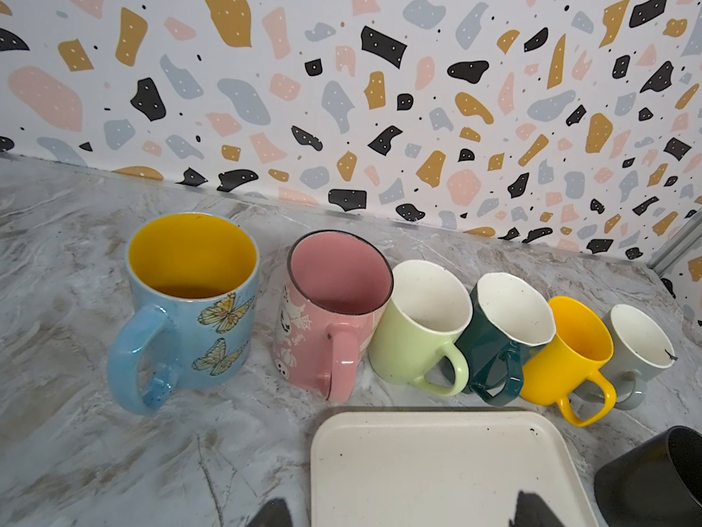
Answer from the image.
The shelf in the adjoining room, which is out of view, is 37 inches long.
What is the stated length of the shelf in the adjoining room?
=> 37 inches
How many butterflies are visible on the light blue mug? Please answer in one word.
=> Two
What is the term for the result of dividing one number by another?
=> The quotient
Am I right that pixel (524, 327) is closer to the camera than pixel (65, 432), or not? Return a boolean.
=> false
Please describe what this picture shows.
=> The picture shows a row of colourful mugs on a grey marbled surface, with a cream tray and a black cup-like object in front of them and a wall patterned with irregular coloured shapes behind.
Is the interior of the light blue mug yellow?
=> Yes, the interior of the light blue mug is yellow.
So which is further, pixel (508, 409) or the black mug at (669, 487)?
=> pixel (508, 409)
